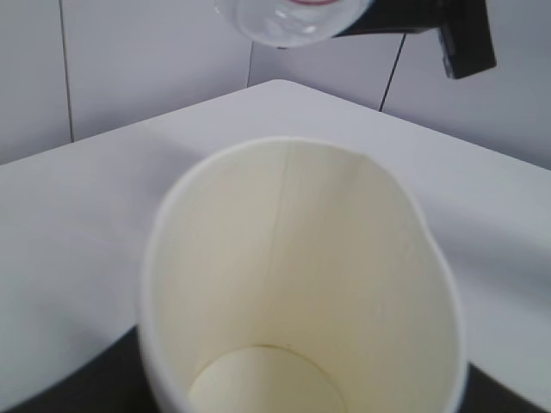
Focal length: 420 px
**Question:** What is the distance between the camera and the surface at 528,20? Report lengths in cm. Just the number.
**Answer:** 51.9

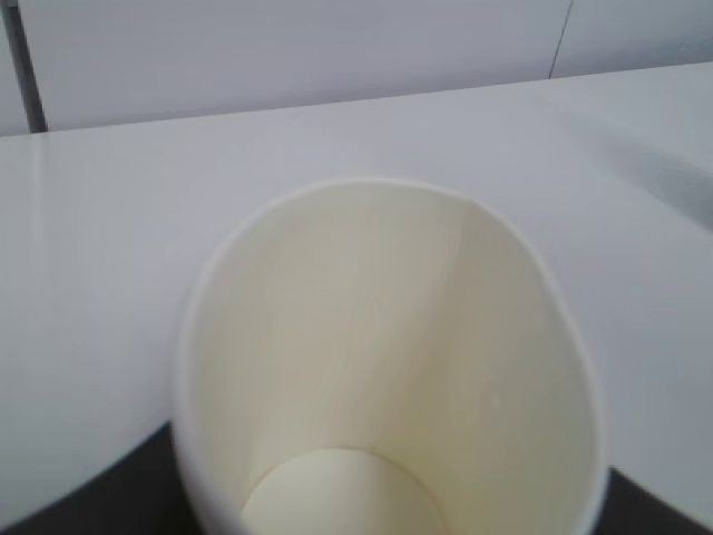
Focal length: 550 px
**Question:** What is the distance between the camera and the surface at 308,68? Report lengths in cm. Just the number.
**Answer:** 36.7

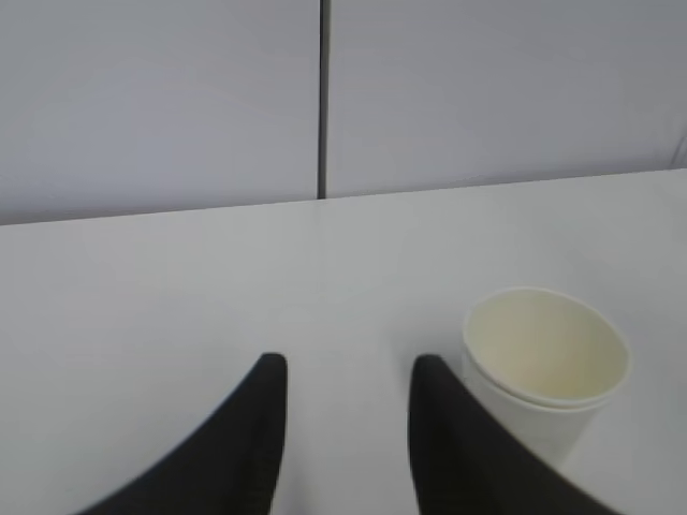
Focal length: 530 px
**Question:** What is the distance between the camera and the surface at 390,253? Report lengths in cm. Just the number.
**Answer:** 44.2

